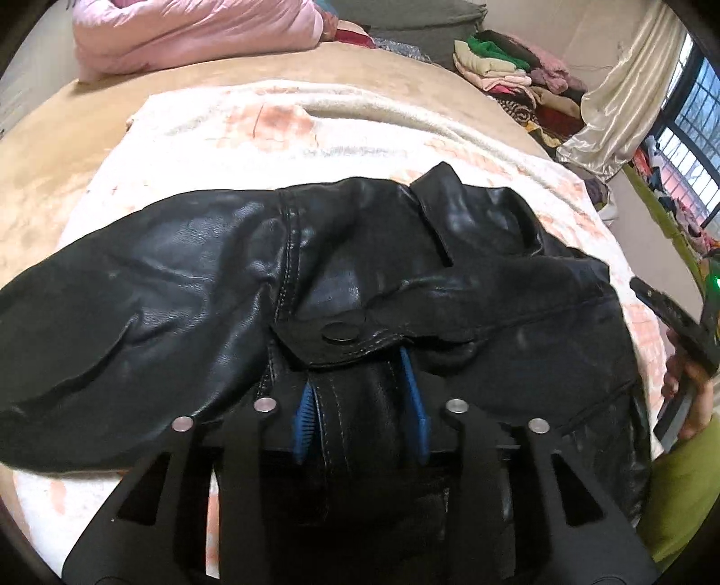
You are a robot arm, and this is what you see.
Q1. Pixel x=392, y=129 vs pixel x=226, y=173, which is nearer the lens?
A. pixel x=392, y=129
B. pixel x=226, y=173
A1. B. pixel x=226, y=173

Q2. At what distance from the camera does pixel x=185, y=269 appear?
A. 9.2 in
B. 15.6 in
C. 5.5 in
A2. C. 5.5 in

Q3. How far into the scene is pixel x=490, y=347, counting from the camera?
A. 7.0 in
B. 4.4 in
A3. A. 7.0 in

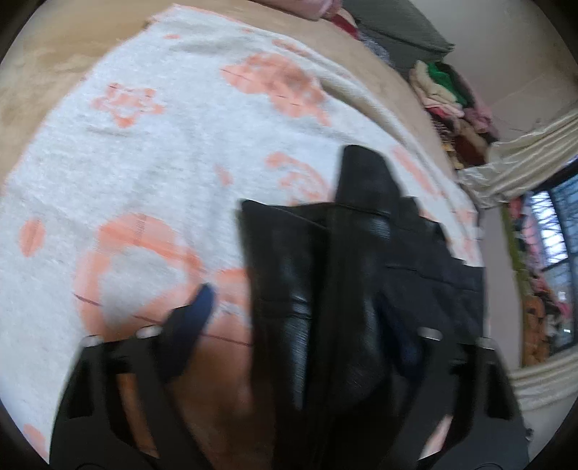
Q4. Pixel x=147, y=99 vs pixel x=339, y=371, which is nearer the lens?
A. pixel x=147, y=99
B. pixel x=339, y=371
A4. B. pixel x=339, y=371

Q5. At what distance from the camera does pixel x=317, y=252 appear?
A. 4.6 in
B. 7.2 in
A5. A. 4.6 in

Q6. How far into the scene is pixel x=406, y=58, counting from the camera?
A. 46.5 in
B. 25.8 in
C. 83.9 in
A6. A. 46.5 in

